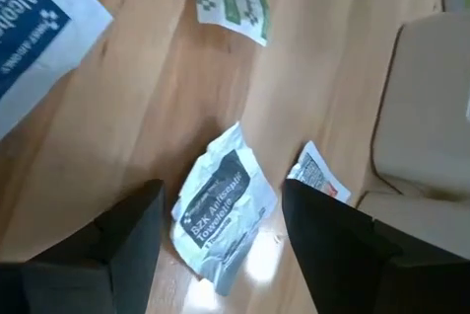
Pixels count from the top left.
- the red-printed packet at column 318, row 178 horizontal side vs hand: right
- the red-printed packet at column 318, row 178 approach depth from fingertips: 4.7 cm
